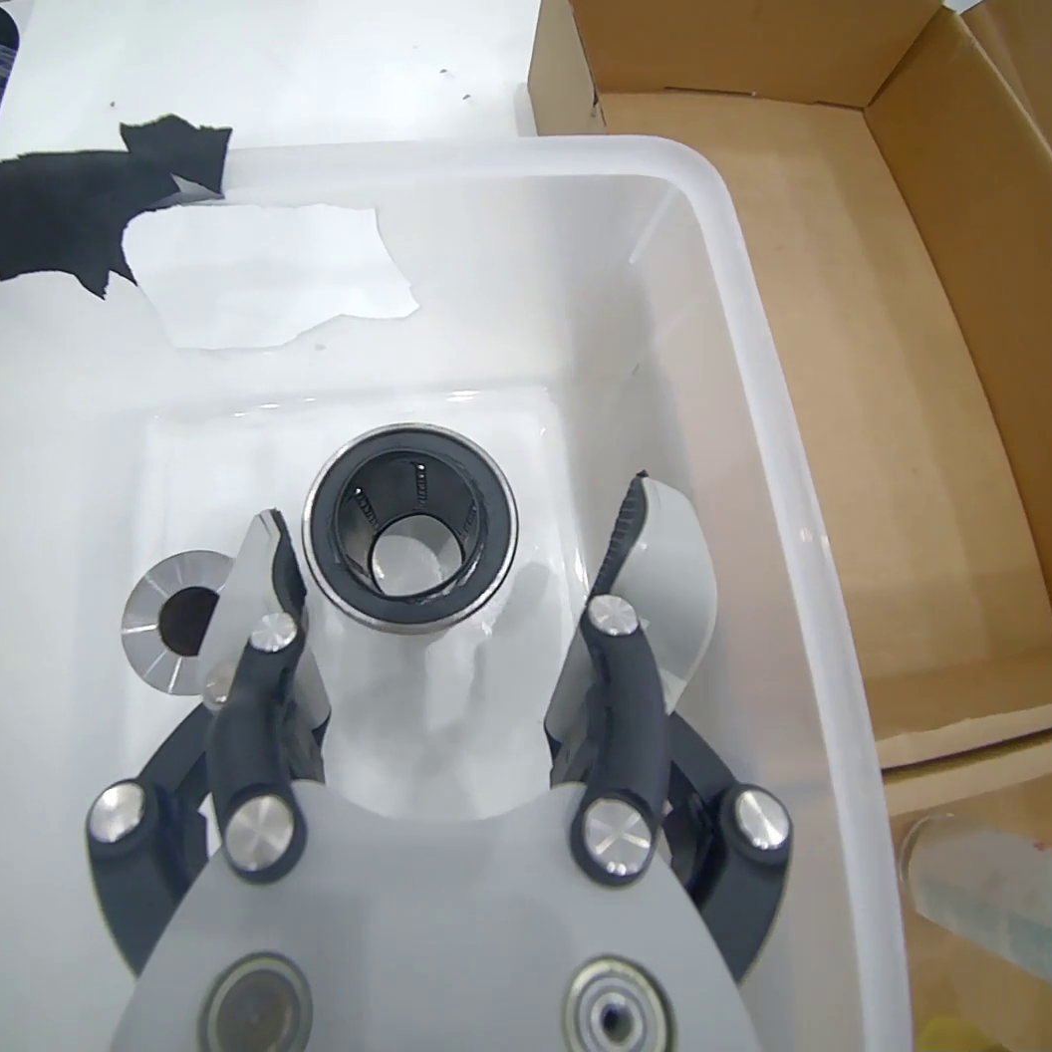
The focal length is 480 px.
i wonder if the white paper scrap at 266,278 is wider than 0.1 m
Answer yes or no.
no
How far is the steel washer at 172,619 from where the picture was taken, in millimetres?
126
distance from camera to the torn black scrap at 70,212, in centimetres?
10.6
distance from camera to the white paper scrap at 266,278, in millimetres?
131
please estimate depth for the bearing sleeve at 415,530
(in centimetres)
18.3
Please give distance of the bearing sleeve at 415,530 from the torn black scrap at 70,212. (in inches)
5.2
